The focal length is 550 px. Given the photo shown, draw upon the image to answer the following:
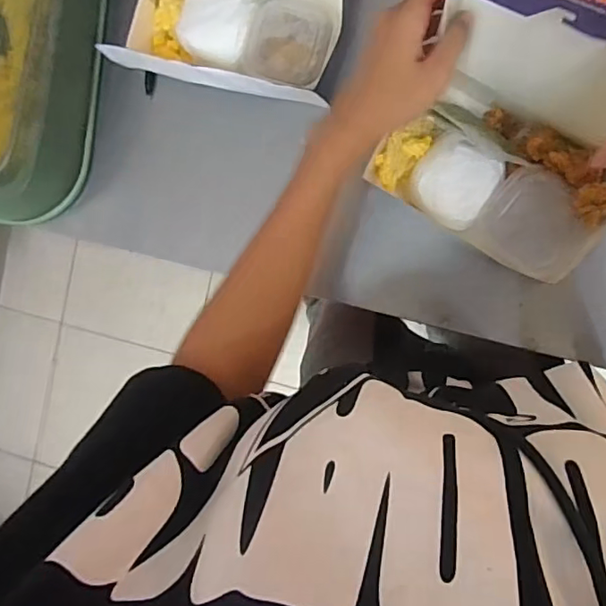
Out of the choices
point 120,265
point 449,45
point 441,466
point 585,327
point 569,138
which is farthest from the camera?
point 120,265

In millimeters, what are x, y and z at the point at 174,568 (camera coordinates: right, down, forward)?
(-49, 103, 228)

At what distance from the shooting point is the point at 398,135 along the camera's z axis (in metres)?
0.445

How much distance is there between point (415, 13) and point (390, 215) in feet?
0.760

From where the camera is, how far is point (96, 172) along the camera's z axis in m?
0.573

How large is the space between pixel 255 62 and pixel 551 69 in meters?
0.249

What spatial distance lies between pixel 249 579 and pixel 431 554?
6.6 centimetres

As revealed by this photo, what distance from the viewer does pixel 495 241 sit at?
17.71 inches

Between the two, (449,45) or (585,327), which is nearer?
(449,45)

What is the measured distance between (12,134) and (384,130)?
35.1 centimetres

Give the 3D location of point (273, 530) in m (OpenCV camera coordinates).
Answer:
(-0.010, 0.087, 0.221)

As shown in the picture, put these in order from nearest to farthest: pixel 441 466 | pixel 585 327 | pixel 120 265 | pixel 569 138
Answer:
pixel 441 466
pixel 569 138
pixel 585 327
pixel 120 265

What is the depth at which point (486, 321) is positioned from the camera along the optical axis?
0.478 m

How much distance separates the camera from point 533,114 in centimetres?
41.2

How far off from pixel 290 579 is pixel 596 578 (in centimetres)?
11.3

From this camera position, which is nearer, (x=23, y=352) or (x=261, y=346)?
(x=261, y=346)

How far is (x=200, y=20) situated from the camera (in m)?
0.473

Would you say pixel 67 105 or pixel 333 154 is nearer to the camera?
pixel 333 154

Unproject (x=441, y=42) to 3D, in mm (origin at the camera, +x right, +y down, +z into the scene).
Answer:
(91, -170, 335)

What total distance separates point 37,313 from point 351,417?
1.443m

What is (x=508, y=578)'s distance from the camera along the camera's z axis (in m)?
0.194

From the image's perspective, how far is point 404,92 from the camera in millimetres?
337

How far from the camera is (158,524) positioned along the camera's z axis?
0.814ft
